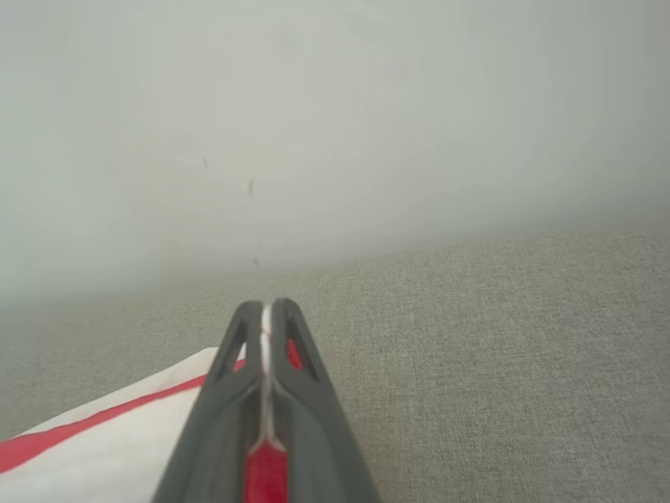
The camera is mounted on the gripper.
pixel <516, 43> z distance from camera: 36 cm
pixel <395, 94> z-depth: 39 cm
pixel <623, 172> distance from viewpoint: 41 cm
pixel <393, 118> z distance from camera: 40 cm
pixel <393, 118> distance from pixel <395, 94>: 2 cm
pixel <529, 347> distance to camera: 22 cm
